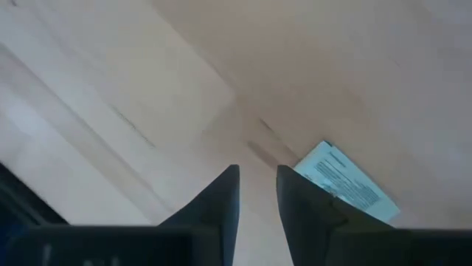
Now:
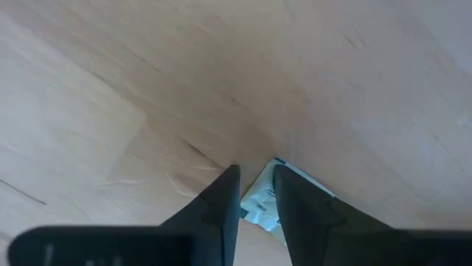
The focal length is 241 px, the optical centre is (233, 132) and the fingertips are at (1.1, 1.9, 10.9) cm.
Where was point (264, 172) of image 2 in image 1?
[315, 150]
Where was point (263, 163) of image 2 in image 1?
[315, 143]
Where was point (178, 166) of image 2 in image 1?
[254, 137]
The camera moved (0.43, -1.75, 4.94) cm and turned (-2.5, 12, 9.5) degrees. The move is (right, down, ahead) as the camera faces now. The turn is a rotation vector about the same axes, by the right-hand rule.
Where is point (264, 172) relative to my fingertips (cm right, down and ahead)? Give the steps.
Same point in image 1: (315, 150)
Lens distortion: small
Corrected for the turn = (315, 150) rotated by (2.5, -12, -9.5) degrees = (263, 130)
Parallax in y = 130 - 172 = -42 px
Pixels from centre = 130 - 132 = -2 px
Depth = (focal length * move down - pixels from centre * move ahead) / parallax = (241 * (-1.75) - (-2) * 4.94) / (-42) = (-421.75 - (-9.88)) / (-42) = -411.87 / (-42) = 9.8 cm
Right of the camera = (x - centre x) * depth / focal length = (264 - 233) * 9.8 / 241 = 1.3 cm
Down from the camera = (y - centre y) * depth / focal length = (172 - 132) * 9.8 / 241 = 1.6 cm
From the fingertips = (right, down, depth) - fingertips = (1.3, 1.6, 9.8) - (1.1, 1.9, 10.9) = (0.2, -0.3, -1.1) cm
Is that point where the fingertips would close? yes
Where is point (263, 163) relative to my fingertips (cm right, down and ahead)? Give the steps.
Same point in image 1: (315, 143)
Lens distortion: small
Corrected for the turn = (315, 143) rotated by (2.5, -12, -9.5) degrees = (262, 123)
Parallax in y = 123 - 163 = -40 px
Pixels from centre = 123 - 132 = -9 px
Depth = (focal length * move down - pixels from centre * move ahead) / parallax = (241 * (-1.75) - (-9) * 4.94) / (-40) = (-421.75 - (-44.46)) / (-40) = -377.29 / (-40) = 9.4 cm
Right of the camera = (x - centre x) * depth / focal length = (263 - 233) * 9.4 / 241 = 1.2 cm
Down from the camera = (y - centre y) * depth / focal length = (163 - 132) * 9.4 / 241 = 1.2 cm
From the fingertips = (right, down, depth) - fingertips = (1.2, 1.2, 9.4) - (1.1, 1.9, 10.9) = (0.1, -0.7, -1.5) cm
Is that point where the fingertips would close? maybe
